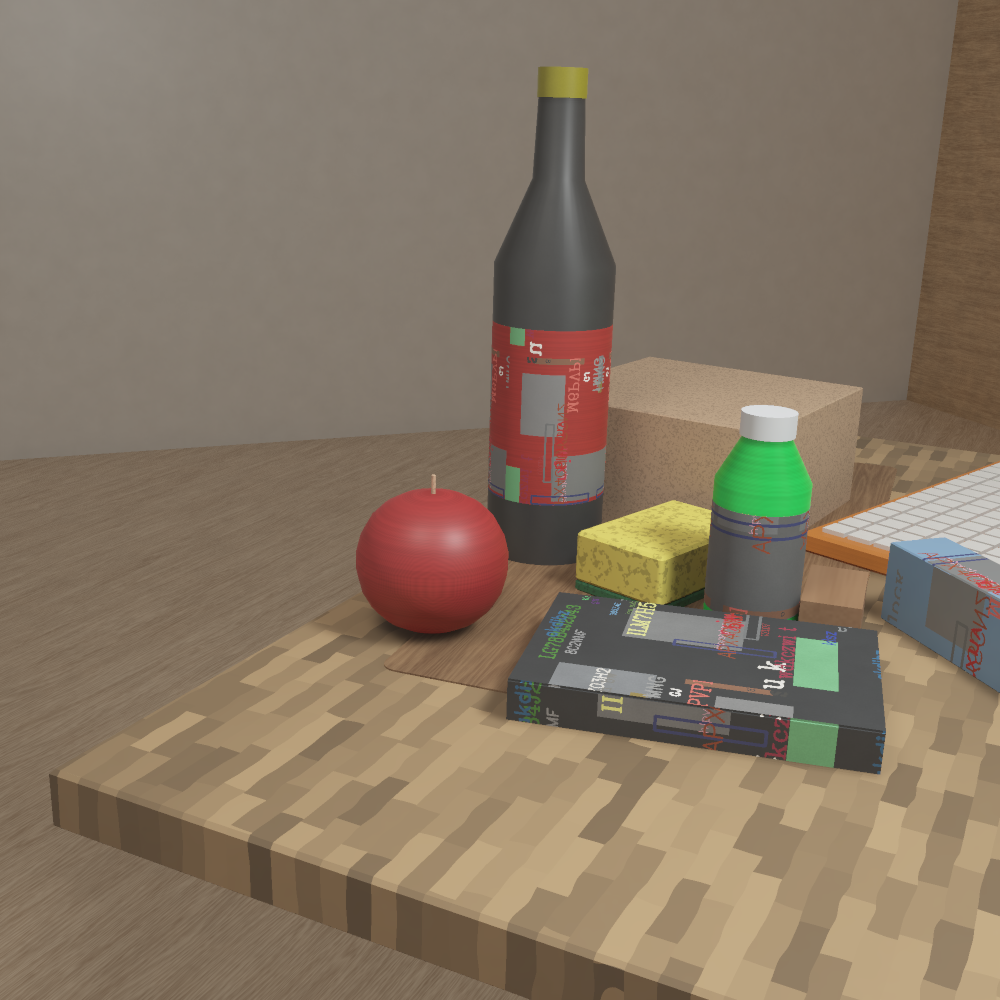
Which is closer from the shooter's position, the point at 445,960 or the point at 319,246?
the point at 445,960

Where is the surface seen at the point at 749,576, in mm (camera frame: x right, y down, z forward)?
(134, 41, 659)

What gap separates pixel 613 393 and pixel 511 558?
6.10 inches

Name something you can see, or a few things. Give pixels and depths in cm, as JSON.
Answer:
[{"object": "bottle", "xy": [759, 519], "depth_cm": 64.8}, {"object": "book", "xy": [705, 681], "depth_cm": 57.9}]

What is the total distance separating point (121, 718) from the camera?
2.227m

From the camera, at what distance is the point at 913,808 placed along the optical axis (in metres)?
0.517

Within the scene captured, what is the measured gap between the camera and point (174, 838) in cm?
50.1

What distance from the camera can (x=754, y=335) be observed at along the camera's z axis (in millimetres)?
4698

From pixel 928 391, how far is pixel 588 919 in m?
4.839

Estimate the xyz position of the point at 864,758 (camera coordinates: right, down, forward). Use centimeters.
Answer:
(16.1, 11.4, 54.1)

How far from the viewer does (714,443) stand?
2.593 feet

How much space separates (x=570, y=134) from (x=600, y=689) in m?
0.344

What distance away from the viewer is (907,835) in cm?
49.7

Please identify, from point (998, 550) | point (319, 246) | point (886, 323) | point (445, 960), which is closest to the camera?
point (445, 960)

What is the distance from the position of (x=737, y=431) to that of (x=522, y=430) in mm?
138

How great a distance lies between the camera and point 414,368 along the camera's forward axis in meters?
4.227

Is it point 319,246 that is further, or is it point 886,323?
point 886,323

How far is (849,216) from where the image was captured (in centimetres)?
470.3
